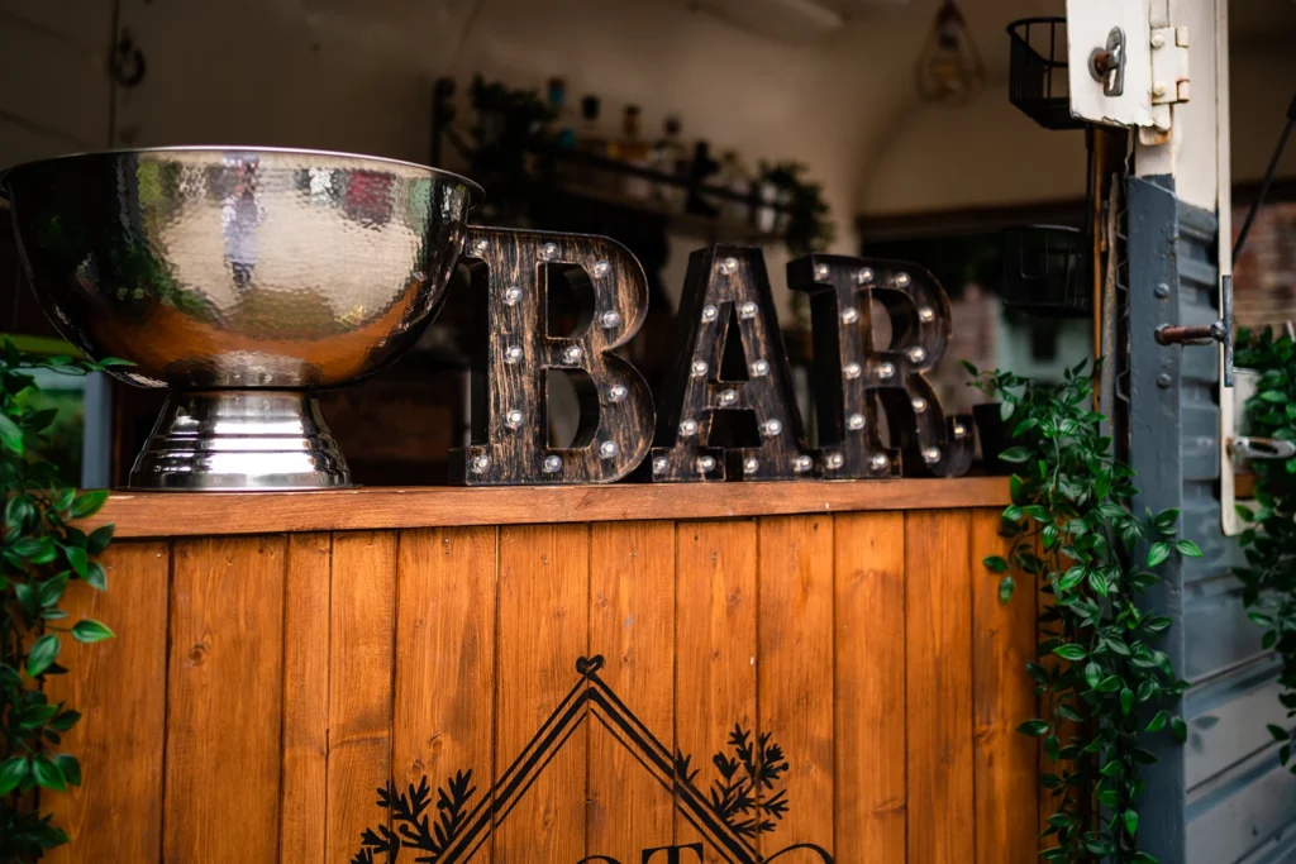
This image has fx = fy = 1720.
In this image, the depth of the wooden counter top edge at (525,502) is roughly 76.1in.
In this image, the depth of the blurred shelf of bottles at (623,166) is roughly 168.1in.
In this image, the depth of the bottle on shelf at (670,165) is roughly 179.2in.
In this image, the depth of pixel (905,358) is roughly 92.0in.
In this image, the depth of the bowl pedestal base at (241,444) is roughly 72.4in.
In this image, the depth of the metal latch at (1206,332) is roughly 89.5in.
